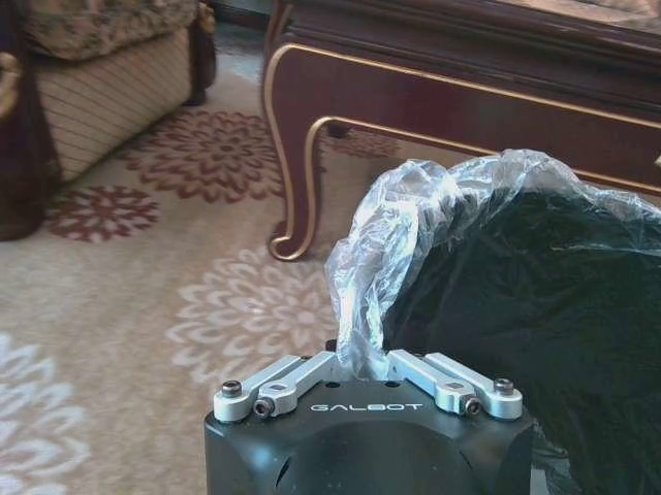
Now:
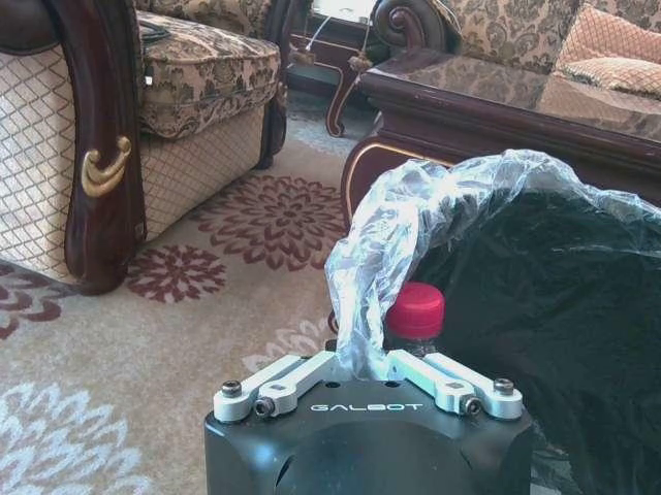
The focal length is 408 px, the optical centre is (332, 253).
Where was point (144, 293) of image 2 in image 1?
[67, 234]
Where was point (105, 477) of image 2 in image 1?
[33, 412]
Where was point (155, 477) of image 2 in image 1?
[89, 407]
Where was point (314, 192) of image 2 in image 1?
[252, 125]
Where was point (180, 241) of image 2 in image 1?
[106, 181]
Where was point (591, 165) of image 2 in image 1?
[510, 50]
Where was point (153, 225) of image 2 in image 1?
[69, 162]
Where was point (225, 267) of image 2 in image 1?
[157, 204]
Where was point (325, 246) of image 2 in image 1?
[265, 179]
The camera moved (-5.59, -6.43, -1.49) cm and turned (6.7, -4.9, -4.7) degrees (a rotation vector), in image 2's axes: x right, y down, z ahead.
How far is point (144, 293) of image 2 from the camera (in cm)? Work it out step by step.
In image 1: (67, 234)
Lens distortion: small
Corrected for the turn = (67, 234) rotated by (-6.7, 4.9, 4.7) degrees = (115, 262)
Parallax in y = 262 − 293 = -31 px
Pixels from centre = 262 − 253 = 9 px
Depth = (focal length × move down − pixels from centre × move ahead) ÷ parallax = (408 × (-6.43) − 9 × (-1.49)) ÷ (-31) = (-2623.44 − (-13.41)) ÷ (-31) = -2610.03 ÷ (-31) = 84.2 cm
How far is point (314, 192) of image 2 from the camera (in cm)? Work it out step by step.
In image 1: (252, 125)
Lens distortion: small
Corrected for the turn = (252, 125) rotated by (-6.7, 4.9, 4.7) degrees = (298, 173)
Parallax in y = 173 − 192 = -19 px
Pixels from centre = 173 − 253 = -80 px
Depth = (focal length × move down − pixels from centre × move ahead) ÷ parallax = (408 × (-6.43) − (-80) × (-1.49)) ÷ (-19) = (-2623.44 − 119.2) ÷ (-19) = -2742.64 ÷ (-19) = 144.3 cm
